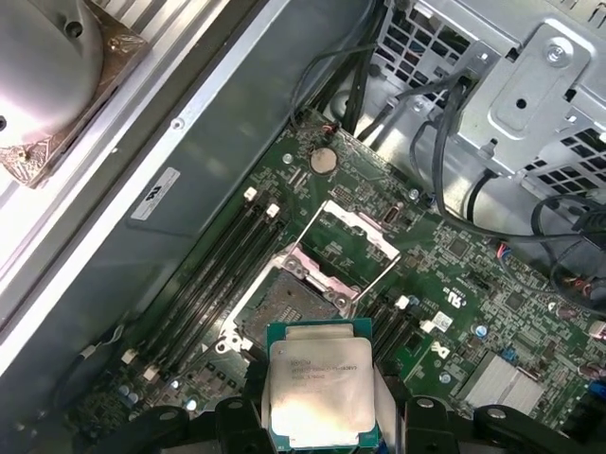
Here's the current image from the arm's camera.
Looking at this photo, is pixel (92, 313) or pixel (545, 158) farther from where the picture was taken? Pixel (545, 158).
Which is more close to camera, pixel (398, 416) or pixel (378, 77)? Pixel (398, 416).
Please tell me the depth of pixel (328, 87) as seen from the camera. Approx. 30.9 centimeters.
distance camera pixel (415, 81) Approx. 29.0 centimeters.
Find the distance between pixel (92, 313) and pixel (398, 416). Approx. 18.1 centimeters.
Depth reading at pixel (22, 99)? Approx. 27.1 centimeters.
